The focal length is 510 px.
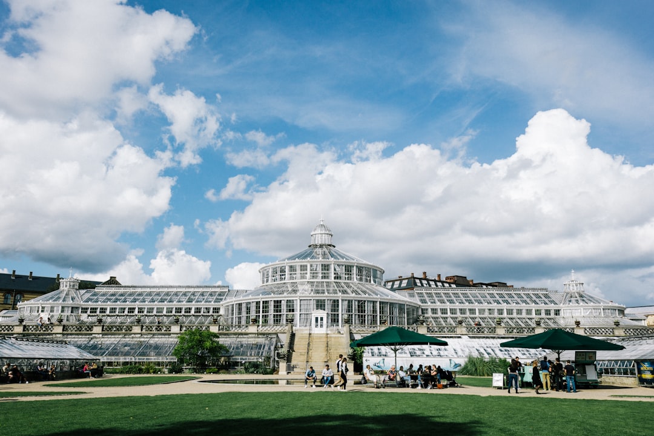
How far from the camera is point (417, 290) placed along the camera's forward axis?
68.9 metres

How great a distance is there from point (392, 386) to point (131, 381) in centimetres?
1450

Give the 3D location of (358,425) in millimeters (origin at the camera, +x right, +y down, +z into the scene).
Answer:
(755, 4926, 12125)

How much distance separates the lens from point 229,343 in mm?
44500

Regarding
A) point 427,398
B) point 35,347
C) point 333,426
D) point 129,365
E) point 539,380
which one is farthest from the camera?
point 129,365

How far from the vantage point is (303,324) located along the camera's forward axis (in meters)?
53.2

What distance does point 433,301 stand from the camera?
65812 millimetres

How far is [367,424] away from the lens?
482 inches

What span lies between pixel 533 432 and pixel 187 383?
22174 mm

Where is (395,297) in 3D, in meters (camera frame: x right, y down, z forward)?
(7.90, 9.17, 59.22)

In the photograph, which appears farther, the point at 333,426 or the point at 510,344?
the point at 510,344

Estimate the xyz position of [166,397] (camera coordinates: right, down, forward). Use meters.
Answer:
(-6.06, 6.76, 19.23)

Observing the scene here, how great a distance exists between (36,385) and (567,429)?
26.3 metres

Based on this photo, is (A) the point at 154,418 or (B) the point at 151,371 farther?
(B) the point at 151,371

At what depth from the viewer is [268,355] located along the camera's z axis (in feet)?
139

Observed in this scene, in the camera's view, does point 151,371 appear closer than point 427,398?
No

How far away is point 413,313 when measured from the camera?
61.8 meters

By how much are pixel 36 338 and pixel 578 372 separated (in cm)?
3495

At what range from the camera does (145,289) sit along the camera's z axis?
233 feet

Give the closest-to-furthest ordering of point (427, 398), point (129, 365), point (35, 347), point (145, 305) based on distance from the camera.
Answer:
point (427, 398), point (35, 347), point (129, 365), point (145, 305)

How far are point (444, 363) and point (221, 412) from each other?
25564 mm

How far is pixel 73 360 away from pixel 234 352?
484 inches

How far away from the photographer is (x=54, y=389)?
23.9 metres
